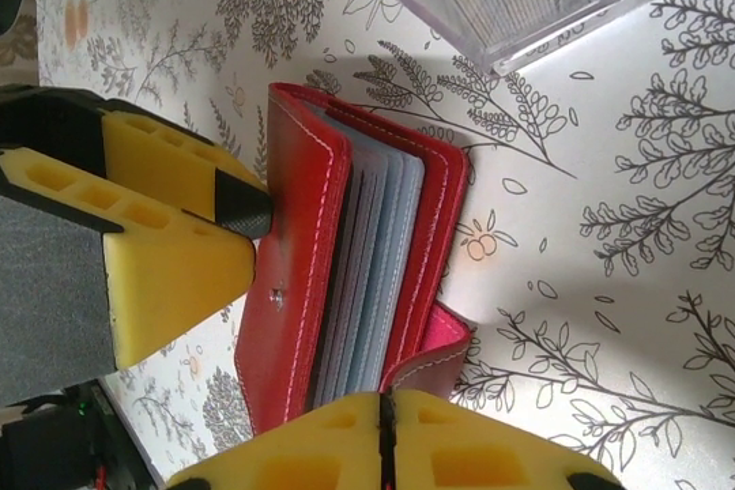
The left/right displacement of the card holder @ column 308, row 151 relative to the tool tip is 18 mm to the left.
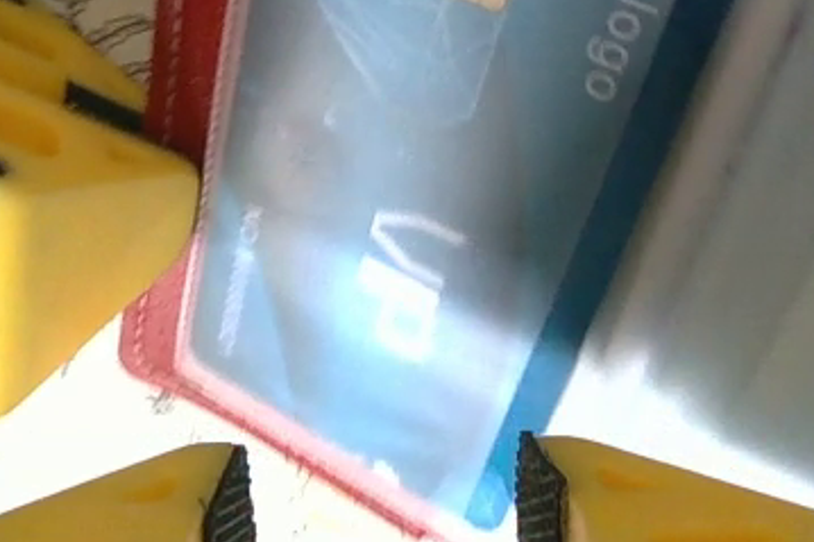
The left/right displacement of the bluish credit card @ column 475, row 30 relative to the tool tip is 10 mm to the right.
